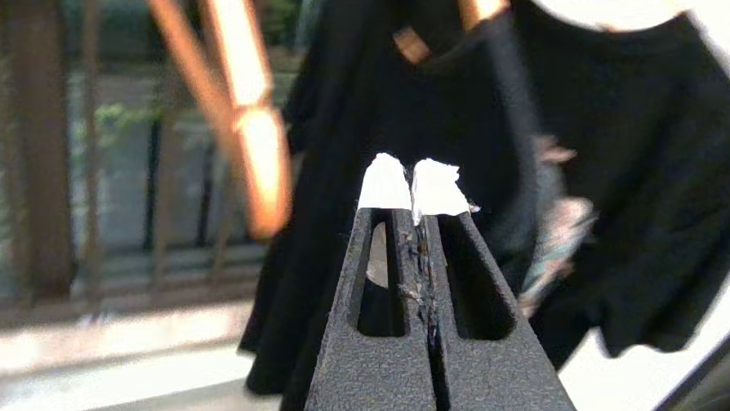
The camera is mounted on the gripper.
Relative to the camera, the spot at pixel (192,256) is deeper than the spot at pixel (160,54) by thirty centimetres.
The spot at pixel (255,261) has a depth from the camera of one hundred twenty-two centimetres.
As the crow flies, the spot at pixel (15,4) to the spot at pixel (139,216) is forty-three centimetres.
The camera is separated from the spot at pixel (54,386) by one hundred nine centimetres.
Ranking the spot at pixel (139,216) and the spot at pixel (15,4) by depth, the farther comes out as the spot at pixel (139,216).
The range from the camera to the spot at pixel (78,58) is seventy-nine centimetres.
